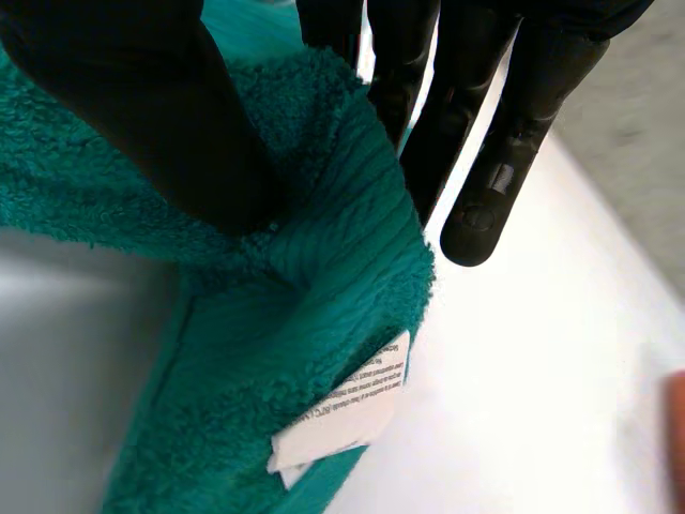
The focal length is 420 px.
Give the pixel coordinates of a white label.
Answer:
[339,416]

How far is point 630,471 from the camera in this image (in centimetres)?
27.6

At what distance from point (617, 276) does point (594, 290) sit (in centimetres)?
9.7

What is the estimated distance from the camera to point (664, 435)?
0.329 meters

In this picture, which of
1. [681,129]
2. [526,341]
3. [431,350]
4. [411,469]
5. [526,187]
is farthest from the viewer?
[681,129]

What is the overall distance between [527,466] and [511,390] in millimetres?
40

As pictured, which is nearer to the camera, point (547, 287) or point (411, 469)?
point (411, 469)

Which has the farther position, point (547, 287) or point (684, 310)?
point (684, 310)

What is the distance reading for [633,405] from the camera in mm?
327

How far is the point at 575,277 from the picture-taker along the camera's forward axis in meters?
0.389

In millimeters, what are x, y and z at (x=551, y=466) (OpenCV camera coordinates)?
(119, 118, 232)

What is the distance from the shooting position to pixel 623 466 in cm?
27.4

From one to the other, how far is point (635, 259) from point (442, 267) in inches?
17.08

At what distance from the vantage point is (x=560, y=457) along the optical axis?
0.241m

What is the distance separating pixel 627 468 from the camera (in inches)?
10.81

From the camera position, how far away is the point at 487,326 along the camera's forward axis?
26.4cm

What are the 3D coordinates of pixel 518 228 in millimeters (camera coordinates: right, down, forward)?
(157, -22, 367)

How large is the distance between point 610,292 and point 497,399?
0.898ft
